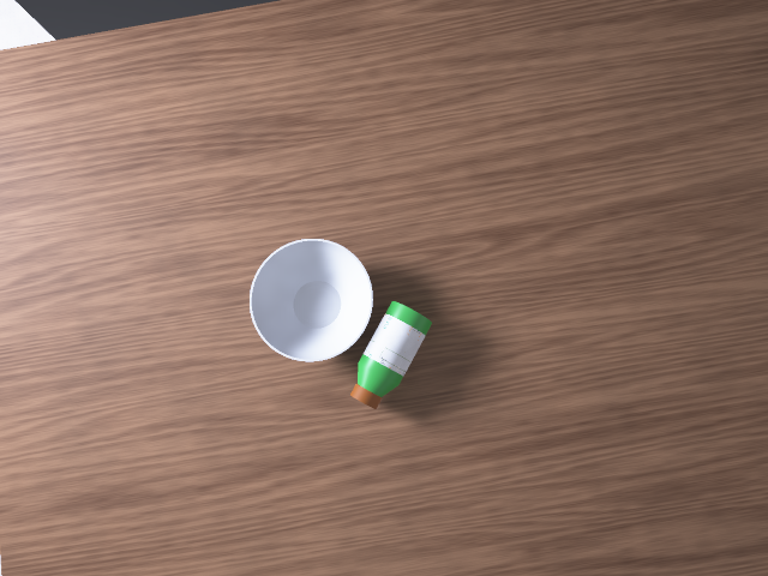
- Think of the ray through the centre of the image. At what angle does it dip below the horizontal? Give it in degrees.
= 81
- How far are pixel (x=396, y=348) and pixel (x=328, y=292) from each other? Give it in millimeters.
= 106
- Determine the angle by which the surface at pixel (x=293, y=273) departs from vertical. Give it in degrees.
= 45
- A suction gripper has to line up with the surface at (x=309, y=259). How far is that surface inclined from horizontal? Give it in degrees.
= 48
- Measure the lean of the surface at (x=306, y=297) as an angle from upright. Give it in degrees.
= 90
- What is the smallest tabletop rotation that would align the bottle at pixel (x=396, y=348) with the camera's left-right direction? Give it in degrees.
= 61
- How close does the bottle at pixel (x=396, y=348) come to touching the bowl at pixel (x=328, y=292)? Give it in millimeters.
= 14
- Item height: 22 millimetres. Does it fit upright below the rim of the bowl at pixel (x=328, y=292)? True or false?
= true
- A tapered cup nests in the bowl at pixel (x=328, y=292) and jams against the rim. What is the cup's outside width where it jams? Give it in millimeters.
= 119
